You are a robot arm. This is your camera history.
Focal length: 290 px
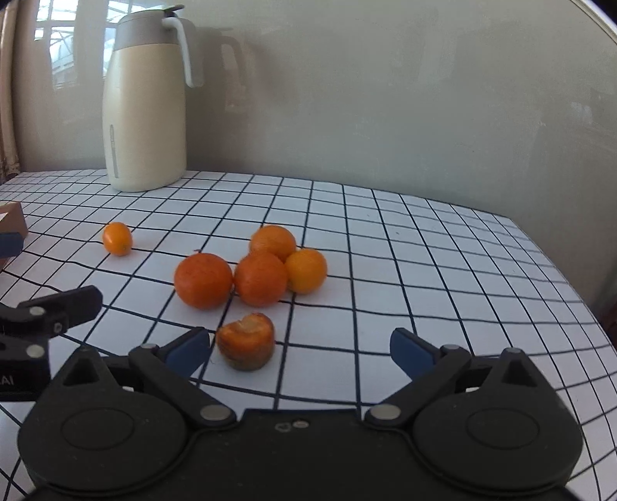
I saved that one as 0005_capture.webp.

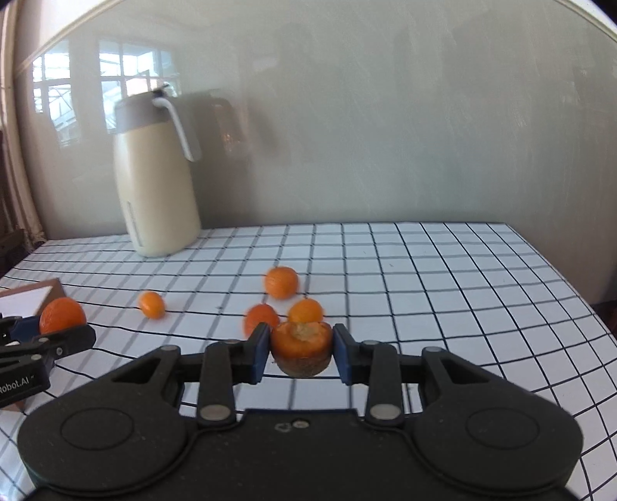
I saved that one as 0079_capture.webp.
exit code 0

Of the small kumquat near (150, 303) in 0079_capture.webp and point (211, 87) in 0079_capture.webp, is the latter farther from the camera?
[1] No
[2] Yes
[2] Yes
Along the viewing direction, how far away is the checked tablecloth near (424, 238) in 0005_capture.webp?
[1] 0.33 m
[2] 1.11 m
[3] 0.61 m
[1] 0.33 m
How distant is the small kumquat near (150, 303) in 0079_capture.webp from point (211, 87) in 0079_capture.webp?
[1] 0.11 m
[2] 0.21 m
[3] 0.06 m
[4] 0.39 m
[4] 0.39 m
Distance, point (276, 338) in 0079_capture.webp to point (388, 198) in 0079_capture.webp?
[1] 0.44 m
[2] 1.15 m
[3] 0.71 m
[1] 0.44 m
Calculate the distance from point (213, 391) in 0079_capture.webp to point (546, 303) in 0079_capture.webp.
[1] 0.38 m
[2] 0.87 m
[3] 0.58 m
[1] 0.38 m
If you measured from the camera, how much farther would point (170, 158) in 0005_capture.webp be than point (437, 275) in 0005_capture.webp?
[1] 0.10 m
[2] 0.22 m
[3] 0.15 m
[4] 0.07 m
[1] 0.10 m
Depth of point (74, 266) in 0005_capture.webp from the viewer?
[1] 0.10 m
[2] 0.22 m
[2] 0.22 m
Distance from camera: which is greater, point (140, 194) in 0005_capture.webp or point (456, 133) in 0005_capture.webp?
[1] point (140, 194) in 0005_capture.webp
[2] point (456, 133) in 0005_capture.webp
[2] point (456, 133) in 0005_capture.webp
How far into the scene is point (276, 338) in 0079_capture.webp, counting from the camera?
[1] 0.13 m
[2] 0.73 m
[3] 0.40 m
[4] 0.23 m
[1] 0.13 m
